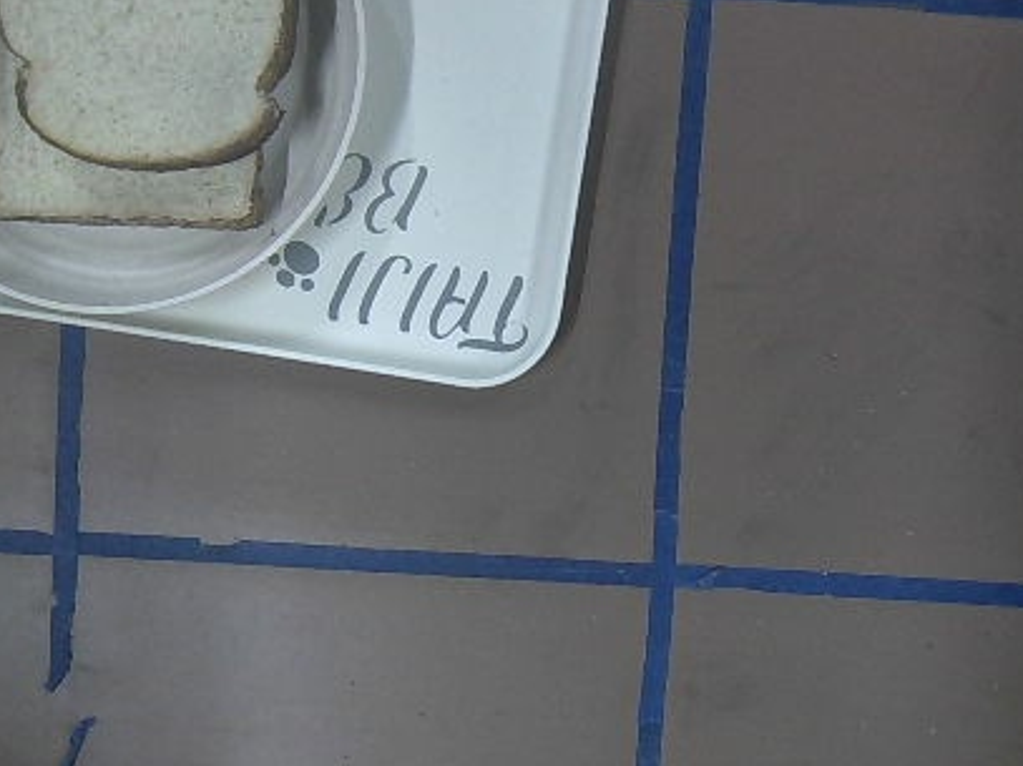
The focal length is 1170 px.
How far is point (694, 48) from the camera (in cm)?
46.7
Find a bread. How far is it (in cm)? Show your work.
Location: (142, 3)
Edge pixels: (1, 31), (295, 31)
Apparent size = 295 - 1 = 294 px
Real size ≈ 10.3 cm
Distance from the camera = focal length × real size / apparent size = 1170 × 10.3 / 294 = 41.0 cm
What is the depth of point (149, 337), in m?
0.47
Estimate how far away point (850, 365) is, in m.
0.48
